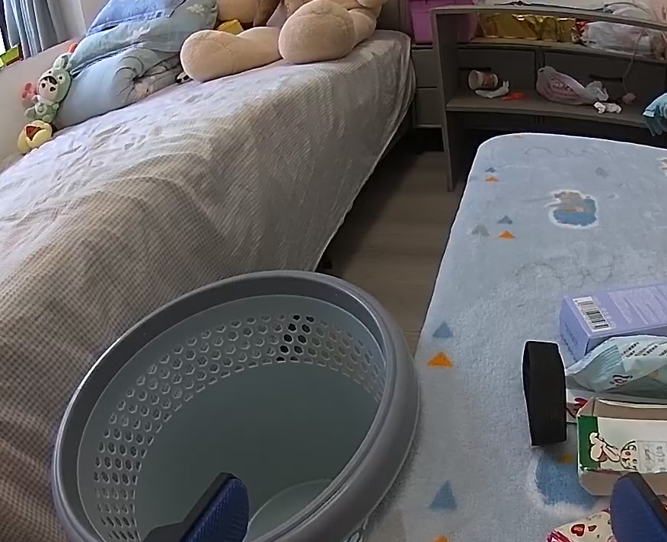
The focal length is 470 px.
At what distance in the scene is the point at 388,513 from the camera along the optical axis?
0.221m

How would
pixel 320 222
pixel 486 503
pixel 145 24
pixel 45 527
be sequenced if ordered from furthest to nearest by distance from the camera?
1. pixel 145 24
2. pixel 320 222
3. pixel 45 527
4. pixel 486 503

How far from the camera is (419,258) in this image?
1204 millimetres

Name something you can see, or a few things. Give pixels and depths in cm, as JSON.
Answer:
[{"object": "grey perforated bin", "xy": [234, 422], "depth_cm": 43.9}, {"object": "bed", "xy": [123, 208], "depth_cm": 58.1}]

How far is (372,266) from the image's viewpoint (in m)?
1.211

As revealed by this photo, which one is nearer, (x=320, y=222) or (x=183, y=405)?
(x=183, y=405)

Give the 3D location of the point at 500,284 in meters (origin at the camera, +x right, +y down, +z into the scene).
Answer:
(0.133, 0.009, 0.359)

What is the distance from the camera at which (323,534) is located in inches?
7.63

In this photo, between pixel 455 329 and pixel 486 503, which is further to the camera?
pixel 455 329

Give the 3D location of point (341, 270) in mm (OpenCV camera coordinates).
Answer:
(20, -1, 1218)

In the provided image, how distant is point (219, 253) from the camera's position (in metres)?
0.745

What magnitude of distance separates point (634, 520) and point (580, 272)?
0.315 m

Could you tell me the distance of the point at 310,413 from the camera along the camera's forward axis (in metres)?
0.443

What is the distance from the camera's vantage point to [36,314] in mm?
449

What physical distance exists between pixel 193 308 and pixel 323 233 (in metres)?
0.708

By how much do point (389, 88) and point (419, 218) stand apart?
0.438m

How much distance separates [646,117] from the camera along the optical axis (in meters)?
0.975

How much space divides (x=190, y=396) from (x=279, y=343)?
10.0cm
